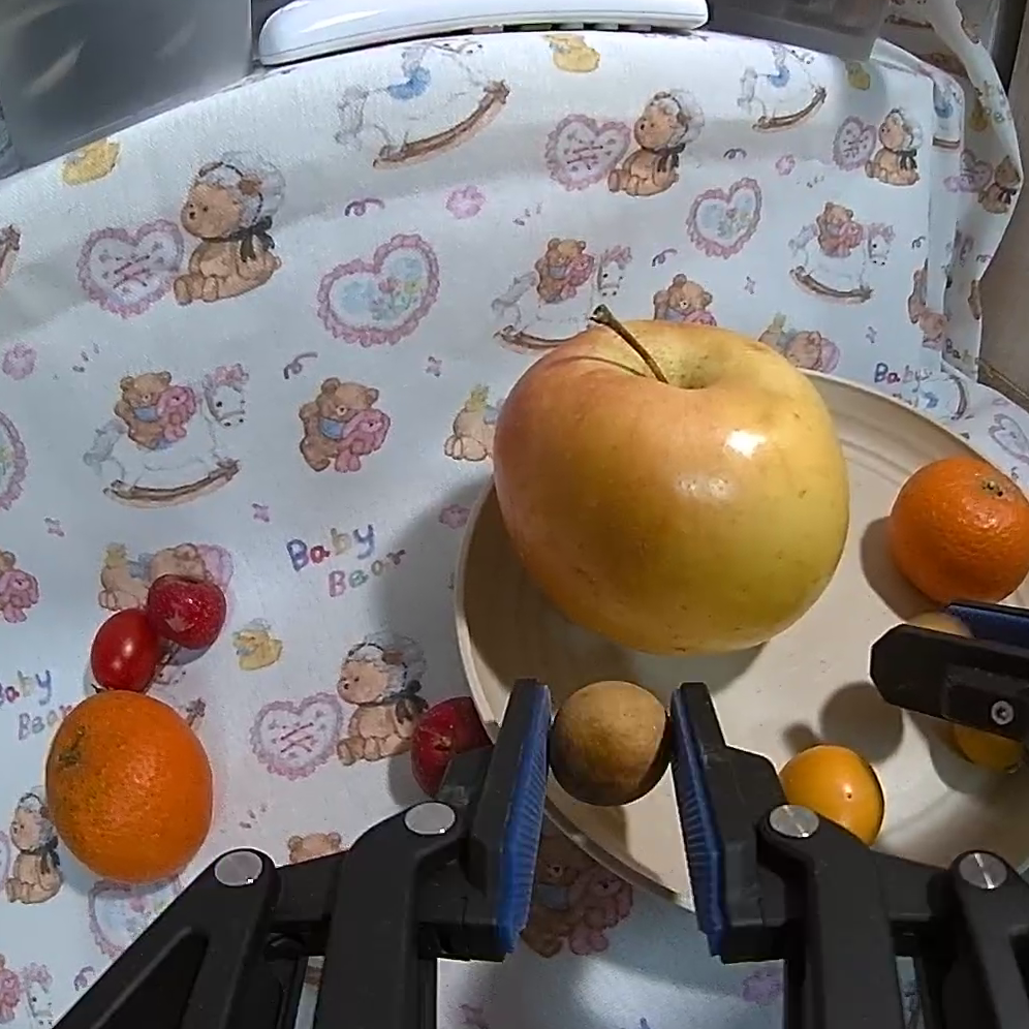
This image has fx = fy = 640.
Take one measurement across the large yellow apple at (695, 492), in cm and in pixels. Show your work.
Physical span ~ 8.3 cm
Edge pixels: (492, 461), (849, 517)
Span in pixels = sqrt((849 - 492)**2 + (517 - 461)**2) = 361 px
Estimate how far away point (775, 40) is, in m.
0.187
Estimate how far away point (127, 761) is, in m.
0.111
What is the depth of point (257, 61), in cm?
11.7
